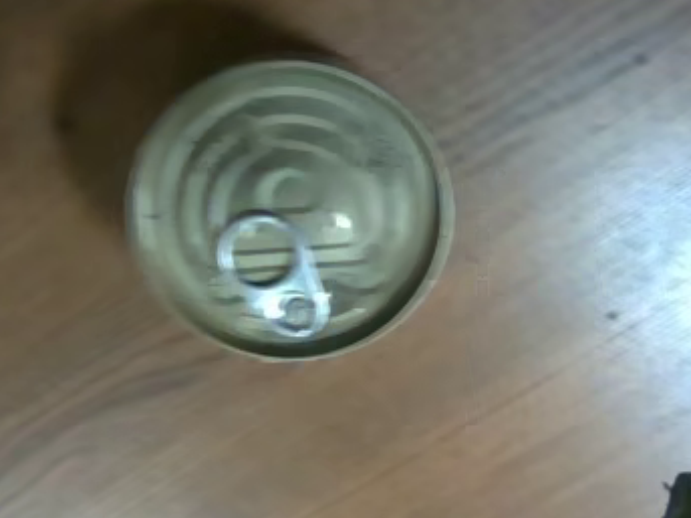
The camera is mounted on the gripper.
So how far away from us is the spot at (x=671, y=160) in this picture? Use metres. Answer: 0.193 m
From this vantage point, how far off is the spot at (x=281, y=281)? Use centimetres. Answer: 16.6 cm
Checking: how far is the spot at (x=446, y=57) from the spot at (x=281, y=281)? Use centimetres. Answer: 7.4 cm
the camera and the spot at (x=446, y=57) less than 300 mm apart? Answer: yes
